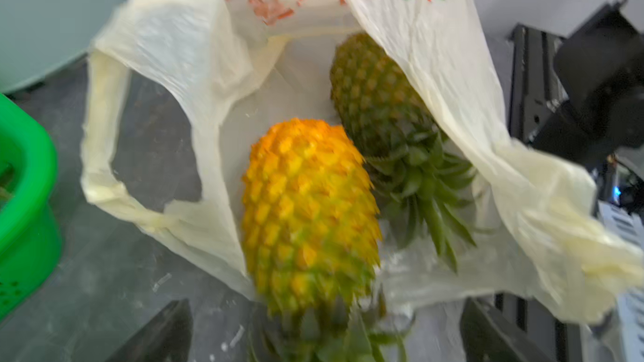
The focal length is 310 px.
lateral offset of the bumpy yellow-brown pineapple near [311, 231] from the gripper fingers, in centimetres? Left 0.9 centimeters.
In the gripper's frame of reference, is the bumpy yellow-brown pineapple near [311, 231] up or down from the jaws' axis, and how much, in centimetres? Down 4.4 centimeters.
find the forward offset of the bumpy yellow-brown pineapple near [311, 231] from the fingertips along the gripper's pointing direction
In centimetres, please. 8.1 centimeters.
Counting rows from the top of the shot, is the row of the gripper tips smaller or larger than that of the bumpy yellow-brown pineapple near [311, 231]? Larger.
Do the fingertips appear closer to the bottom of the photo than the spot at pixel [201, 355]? No.
